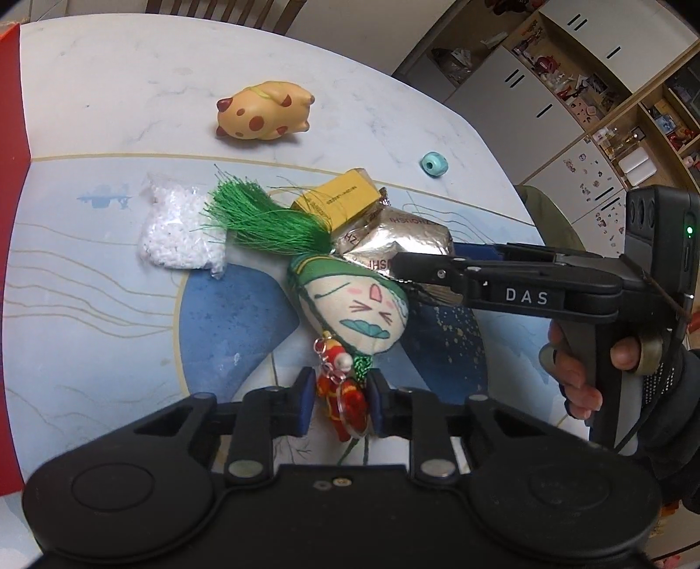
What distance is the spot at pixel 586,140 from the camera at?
1368 mm.
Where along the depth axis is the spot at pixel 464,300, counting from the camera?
155 mm.
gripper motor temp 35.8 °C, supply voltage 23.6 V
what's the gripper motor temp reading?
35.8 °C
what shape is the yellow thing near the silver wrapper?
rectangular, like a small box
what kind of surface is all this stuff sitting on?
a marble-look table with a patterned mat
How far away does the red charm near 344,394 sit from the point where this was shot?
143 mm.
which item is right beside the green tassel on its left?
The clear bag of white bits is just left of the green tassel.
